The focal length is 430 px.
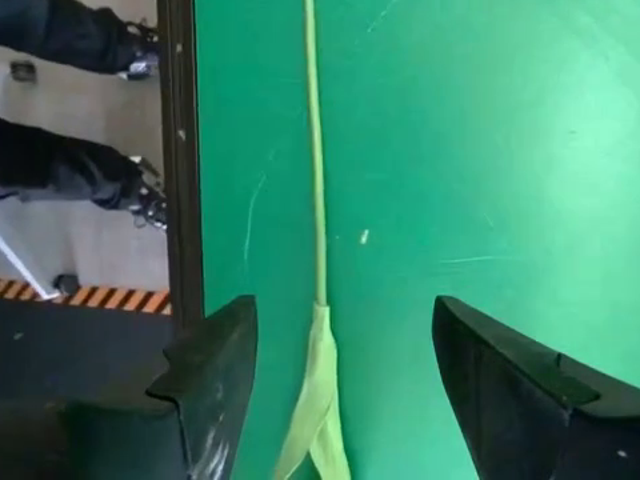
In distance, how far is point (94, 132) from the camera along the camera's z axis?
4.013ft

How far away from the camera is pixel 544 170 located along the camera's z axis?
0.561ft

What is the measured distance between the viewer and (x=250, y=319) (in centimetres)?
9.1

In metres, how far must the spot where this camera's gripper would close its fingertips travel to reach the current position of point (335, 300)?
0.091

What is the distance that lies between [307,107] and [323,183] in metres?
0.034

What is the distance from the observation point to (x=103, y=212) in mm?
1253

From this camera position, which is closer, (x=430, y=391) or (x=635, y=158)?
(x=635, y=158)

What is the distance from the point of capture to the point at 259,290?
8.20 inches

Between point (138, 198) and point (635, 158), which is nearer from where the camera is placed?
point (635, 158)

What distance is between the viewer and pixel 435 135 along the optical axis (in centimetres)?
17.9

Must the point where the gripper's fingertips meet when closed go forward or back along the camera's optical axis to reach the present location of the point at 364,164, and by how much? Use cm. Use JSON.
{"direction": "forward", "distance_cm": 7.9}

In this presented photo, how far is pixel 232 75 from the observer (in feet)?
0.646

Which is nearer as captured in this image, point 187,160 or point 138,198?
point 187,160

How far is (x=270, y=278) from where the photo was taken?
0.675ft

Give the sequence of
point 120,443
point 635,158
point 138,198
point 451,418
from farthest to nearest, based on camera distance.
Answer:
point 138,198
point 451,418
point 635,158
point 120,443

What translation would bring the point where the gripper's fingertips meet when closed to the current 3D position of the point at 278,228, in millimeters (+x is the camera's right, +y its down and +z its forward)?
(-27, -24, 92)

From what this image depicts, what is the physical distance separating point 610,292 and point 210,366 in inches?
6.57

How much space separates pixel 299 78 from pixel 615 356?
0.174 meters

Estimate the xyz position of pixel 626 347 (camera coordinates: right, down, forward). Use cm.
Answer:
(12.1, 4.2, 17.3)

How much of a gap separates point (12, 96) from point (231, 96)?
145.6 centimetres

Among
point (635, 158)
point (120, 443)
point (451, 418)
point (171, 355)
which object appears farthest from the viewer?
point (451, 418)

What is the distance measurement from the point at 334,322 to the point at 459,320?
115mm

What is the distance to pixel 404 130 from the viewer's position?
18.2 centimetres

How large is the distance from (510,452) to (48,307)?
5.171 ft

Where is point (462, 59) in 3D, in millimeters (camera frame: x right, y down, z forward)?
(56, -72, 173)

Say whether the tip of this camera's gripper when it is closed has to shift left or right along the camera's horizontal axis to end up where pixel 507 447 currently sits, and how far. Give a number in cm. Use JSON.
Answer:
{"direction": "right", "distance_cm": 2.5}

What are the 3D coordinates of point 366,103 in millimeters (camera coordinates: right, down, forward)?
(19, -58, 184)
